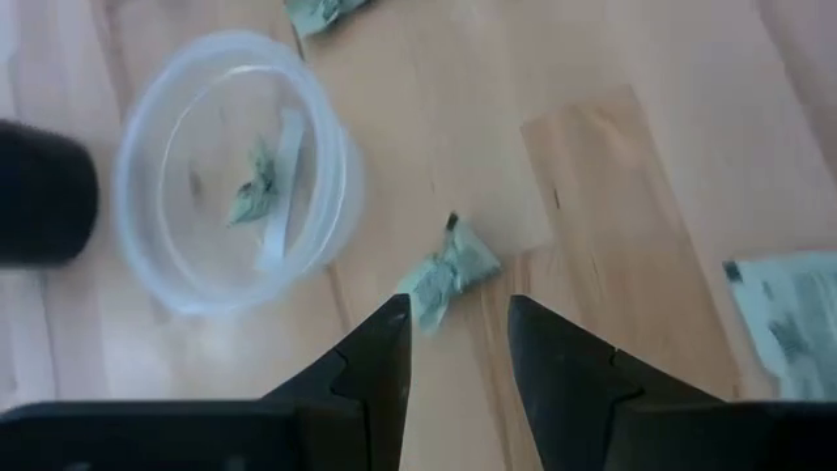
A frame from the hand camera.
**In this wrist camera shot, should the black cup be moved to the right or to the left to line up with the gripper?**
right

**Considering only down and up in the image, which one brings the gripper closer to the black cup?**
up

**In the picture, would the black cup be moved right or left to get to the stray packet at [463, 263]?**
right

